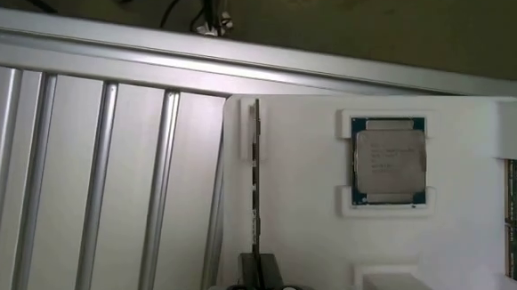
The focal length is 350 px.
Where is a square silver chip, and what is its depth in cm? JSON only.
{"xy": [389, 156], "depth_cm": 20.8}
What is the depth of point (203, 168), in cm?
22.5
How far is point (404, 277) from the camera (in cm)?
21.3
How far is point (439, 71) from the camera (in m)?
0.232
